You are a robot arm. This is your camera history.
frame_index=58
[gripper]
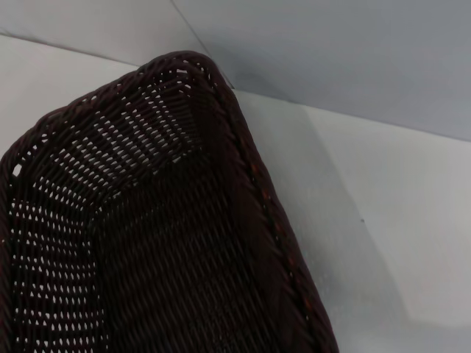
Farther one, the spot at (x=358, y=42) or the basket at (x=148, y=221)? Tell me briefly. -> The basket at (x=148, y=221).
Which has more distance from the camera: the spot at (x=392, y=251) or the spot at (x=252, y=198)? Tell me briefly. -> The farther one is the spot at (x=392, y=251).
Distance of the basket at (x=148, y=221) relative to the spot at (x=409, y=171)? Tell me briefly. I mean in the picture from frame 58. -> Estimated: 22.0 centimetres.
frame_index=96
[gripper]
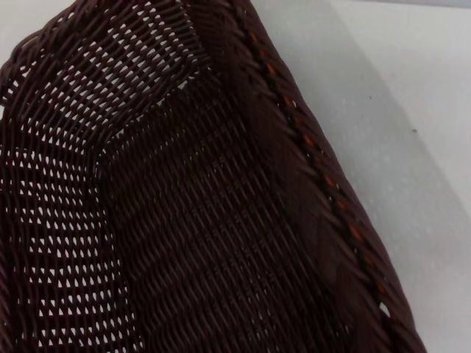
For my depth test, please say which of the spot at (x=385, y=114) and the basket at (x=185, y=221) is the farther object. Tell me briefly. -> The basket at (x=185, y=221) is farther.
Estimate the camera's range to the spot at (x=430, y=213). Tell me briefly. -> 24.5 centimetres from the camera.
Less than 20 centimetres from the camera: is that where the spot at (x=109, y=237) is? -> nope
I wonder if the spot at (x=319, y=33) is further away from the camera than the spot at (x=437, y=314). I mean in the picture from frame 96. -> yep
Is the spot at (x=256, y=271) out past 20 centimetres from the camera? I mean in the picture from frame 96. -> yep
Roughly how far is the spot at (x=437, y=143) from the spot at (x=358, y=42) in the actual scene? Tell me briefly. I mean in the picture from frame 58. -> I'd say 10.7 centimetres.
